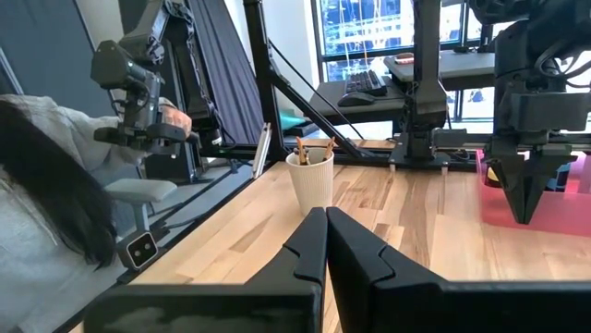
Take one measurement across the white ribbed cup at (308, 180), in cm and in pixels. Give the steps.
Physical size ≈ 6.9 cm
Endpoints: (294, 185), (333, 174)
Apparent size = √((333 − 294)² + (185 − 174)²) = 41 px
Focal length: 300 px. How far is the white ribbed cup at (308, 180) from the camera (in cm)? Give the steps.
Depth = focal length × physical size ÷ apparent size = 300 × 6.9 ÷ 41 = 50.5 cm
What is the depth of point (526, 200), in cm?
31.3
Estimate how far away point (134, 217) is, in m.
1.018
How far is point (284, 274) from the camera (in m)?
0.060
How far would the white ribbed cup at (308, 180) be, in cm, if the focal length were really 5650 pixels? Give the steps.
Depth = focal length × physical size ÷ apparent size = 5650 × 6.9 ÷ 41 = 950.9 cm
